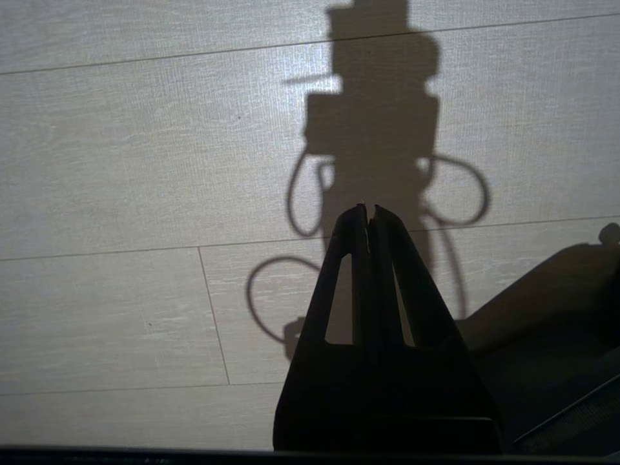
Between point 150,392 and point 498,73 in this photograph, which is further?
point 150,392

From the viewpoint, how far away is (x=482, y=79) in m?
0.39

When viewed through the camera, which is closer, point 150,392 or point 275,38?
point 275,38

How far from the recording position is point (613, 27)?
0.36 meters

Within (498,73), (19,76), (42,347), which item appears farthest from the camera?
(42,347)

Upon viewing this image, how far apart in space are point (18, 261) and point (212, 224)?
0.786 feet

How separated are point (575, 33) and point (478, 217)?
18.9cm

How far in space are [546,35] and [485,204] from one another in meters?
0.16

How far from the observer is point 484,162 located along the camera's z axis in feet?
1.37

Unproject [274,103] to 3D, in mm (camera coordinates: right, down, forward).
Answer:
(-34, -125, 412)

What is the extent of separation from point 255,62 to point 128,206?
0.21m

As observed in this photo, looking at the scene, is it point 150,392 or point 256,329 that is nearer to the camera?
point 256,329

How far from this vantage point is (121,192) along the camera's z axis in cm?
45.7

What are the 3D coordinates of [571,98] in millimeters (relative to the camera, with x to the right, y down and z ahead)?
(250, -128, 389)

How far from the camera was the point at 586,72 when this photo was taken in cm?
38.0

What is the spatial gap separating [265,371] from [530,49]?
1.495 ft

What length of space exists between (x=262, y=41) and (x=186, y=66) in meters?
0.08

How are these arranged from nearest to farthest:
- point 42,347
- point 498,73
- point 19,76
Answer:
point 498,73, point 19,76, point 42,347

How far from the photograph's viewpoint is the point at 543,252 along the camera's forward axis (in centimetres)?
44.5

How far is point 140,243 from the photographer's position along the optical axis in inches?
18.78

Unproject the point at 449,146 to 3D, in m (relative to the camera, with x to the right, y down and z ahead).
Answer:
(0.139, -0.086, 0.414)

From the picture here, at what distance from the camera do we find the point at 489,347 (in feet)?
1.61

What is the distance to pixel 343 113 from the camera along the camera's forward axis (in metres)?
0.41
